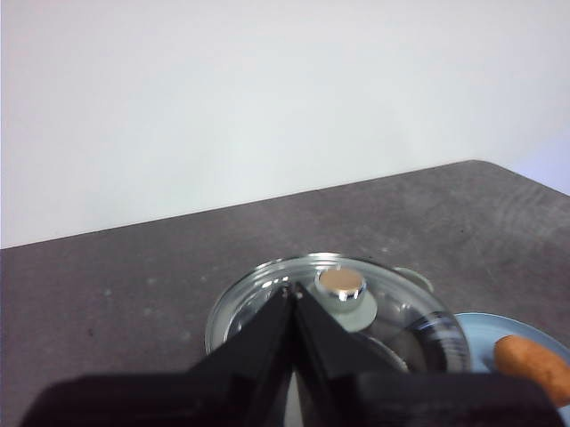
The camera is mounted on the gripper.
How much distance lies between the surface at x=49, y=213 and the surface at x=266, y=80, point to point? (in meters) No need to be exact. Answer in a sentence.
That's roughly 0.47 meters.
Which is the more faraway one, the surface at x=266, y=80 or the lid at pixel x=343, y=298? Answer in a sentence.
The surface at x=266, y=80 sits farther back.
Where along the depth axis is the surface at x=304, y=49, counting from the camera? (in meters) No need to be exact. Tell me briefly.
0.81 meters, roughly.
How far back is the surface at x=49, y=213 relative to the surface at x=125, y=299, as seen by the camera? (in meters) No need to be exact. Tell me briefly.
0.12 meters more distance.
